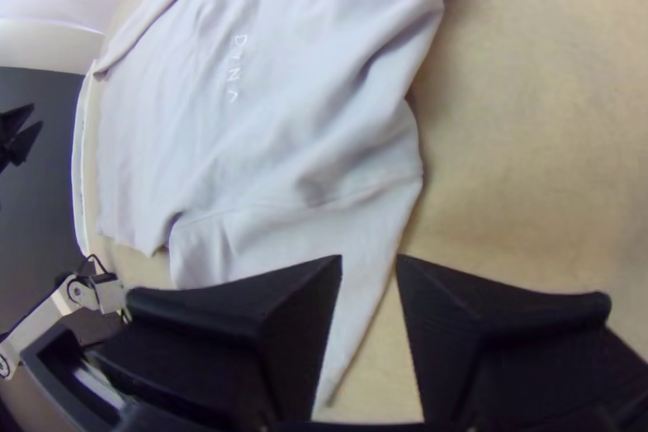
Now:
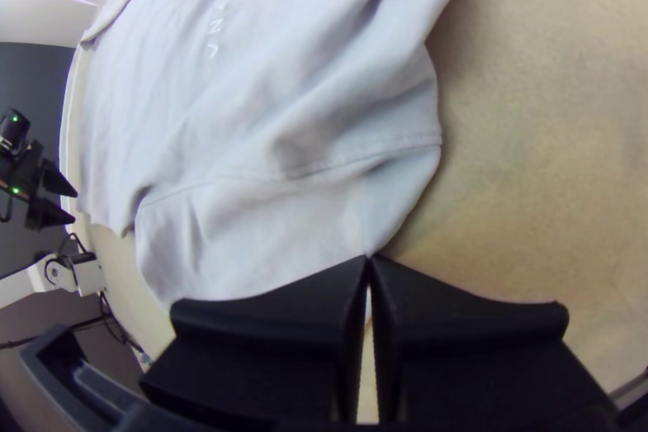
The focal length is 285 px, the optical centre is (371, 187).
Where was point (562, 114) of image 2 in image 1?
[517, 140]
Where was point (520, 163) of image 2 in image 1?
[484, 183]
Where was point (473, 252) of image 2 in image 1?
[452, 253]
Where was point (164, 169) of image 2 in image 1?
[197, 198]
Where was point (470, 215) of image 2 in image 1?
[447, 224]
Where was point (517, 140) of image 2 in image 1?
[481, 165]
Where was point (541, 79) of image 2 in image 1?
[499, 114]
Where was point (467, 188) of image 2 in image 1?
[444, 204]
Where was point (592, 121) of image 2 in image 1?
[544, 143]
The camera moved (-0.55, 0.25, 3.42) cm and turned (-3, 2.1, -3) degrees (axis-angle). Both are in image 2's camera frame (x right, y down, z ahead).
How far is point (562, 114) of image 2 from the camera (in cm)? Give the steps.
Match in image 1: (517, 140)
Lens distortion: too large to triangulate
Depth by eye ≈ 8.4 cm
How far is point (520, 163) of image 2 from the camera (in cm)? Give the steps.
Match in image 1: (484, 183)
Lens distortion: too large to triangulate
Depth by eye ≈ 9.2 cm
